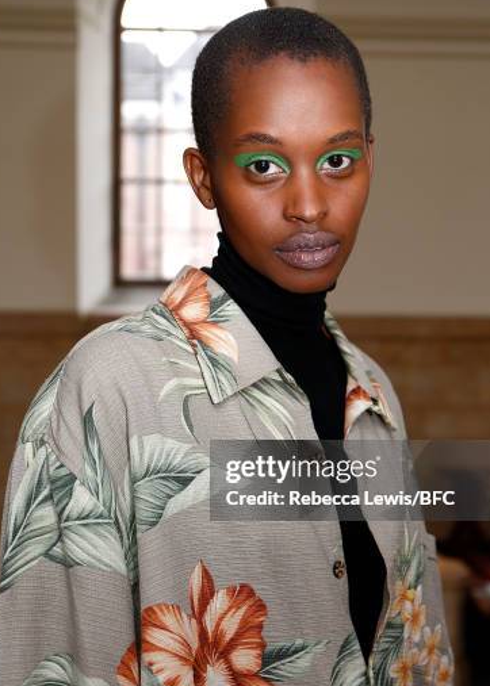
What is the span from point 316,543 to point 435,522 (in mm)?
385

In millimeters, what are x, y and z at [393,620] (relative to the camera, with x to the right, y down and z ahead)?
(154, 288, 1160)

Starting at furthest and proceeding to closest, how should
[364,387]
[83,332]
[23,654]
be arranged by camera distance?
1. [83,332]
2. [364,387]
3. [23,654]

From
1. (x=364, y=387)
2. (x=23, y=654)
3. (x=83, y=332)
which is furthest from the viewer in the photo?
(x=83, y=332)

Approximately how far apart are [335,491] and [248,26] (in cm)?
47

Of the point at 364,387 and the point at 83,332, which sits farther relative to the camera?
the point at 83,332

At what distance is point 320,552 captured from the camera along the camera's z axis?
1.07 meters

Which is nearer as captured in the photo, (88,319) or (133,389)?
(133,389)

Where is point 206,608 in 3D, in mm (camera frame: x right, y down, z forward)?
(-36, 249, 1049)

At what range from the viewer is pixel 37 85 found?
536cm

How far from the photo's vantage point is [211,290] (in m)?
1.15

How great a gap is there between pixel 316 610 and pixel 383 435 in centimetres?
26

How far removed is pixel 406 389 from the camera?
18.4 feet

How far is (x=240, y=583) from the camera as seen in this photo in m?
1.05

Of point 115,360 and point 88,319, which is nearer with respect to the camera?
point 115,360

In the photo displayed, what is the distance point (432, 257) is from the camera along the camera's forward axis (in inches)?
216

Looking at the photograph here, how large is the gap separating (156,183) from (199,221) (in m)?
0.32

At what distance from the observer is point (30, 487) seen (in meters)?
1.04

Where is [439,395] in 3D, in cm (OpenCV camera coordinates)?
(98, 27, 561)

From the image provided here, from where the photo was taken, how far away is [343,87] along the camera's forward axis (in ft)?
3.46

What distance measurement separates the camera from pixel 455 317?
5.51 meters

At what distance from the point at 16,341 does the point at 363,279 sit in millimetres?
1726

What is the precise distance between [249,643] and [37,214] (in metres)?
4.57
